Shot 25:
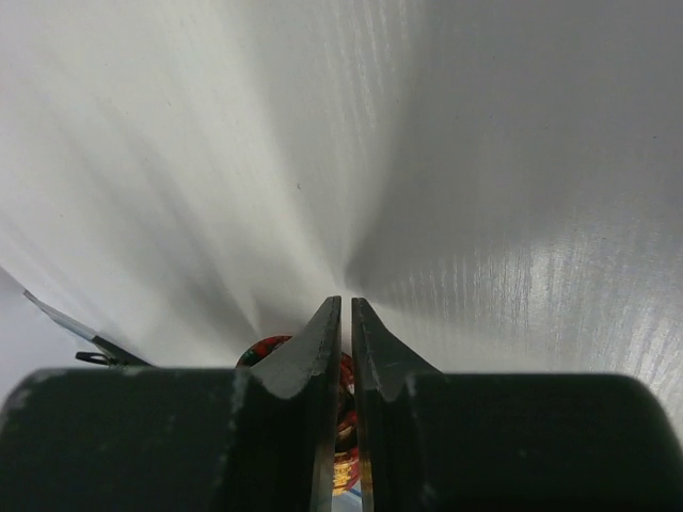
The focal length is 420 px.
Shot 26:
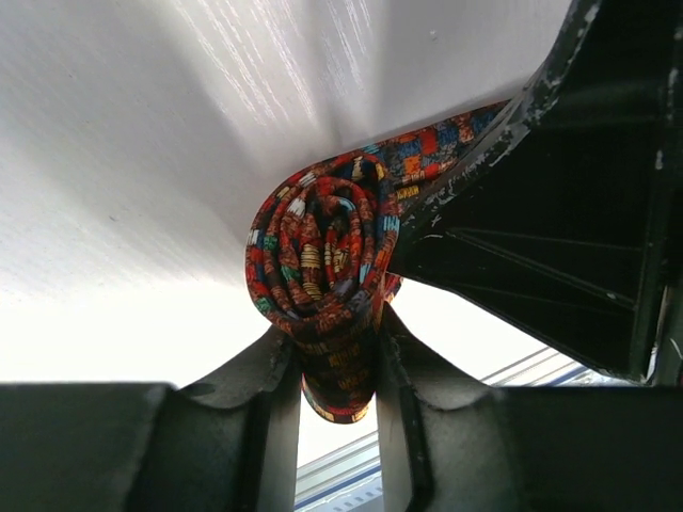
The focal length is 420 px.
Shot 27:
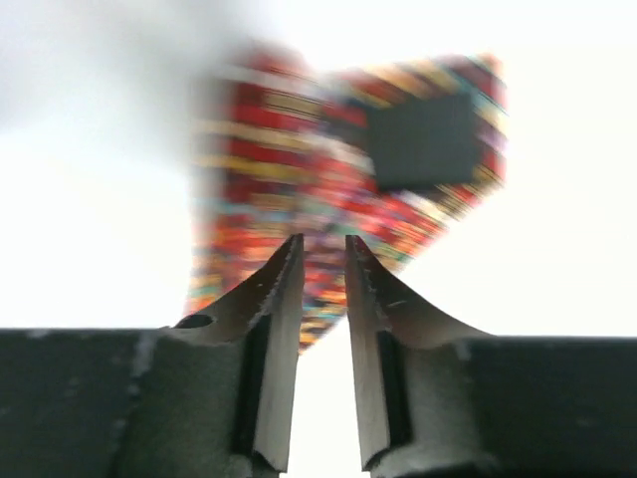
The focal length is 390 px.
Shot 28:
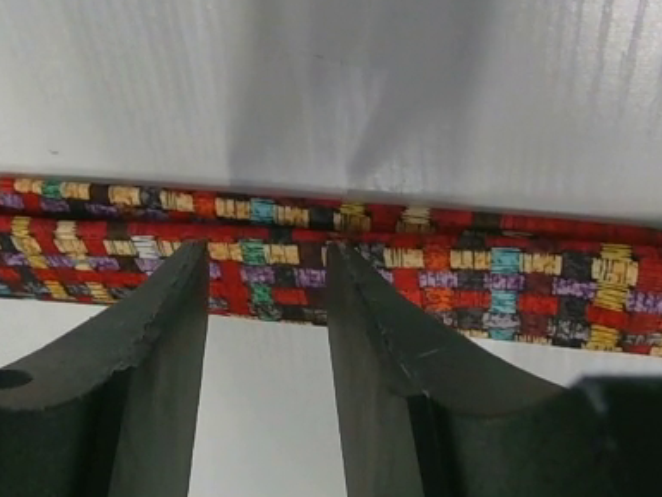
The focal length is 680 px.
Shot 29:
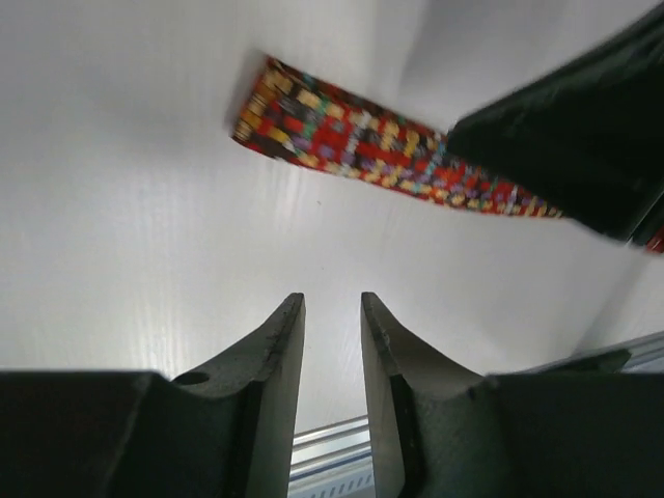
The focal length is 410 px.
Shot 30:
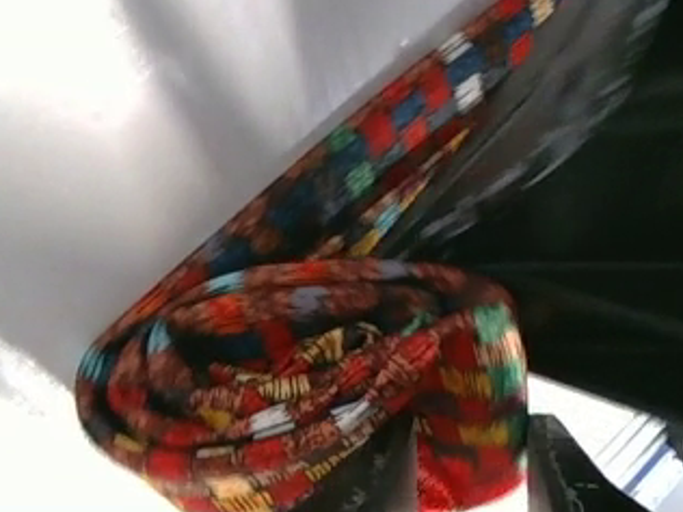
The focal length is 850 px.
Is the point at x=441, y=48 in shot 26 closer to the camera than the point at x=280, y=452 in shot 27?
no
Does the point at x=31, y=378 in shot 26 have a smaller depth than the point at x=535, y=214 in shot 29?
yes
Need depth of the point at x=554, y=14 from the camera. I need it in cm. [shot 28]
~12.1 centimeters
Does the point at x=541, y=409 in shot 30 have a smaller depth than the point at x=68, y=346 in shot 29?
no
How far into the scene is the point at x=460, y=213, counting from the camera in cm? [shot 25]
~10.2 centimeters
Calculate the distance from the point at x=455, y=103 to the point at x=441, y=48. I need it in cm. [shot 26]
~2.0 centimeters
